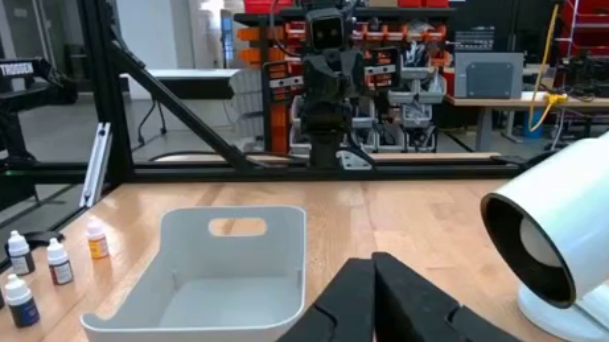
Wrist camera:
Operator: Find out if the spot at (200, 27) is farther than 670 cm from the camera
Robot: No
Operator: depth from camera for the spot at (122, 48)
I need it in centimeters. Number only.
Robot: 71.5
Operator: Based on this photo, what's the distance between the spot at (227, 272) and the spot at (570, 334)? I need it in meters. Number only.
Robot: 0.319
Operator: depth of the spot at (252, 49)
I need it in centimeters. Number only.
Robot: 262.2
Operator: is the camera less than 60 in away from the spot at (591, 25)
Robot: No
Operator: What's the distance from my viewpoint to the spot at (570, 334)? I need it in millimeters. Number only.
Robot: 337
